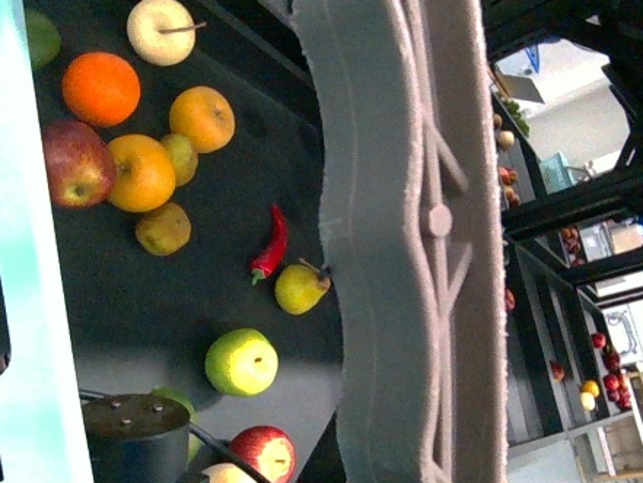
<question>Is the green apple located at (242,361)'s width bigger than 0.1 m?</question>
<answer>no</answer>
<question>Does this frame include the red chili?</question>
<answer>yes</answer>
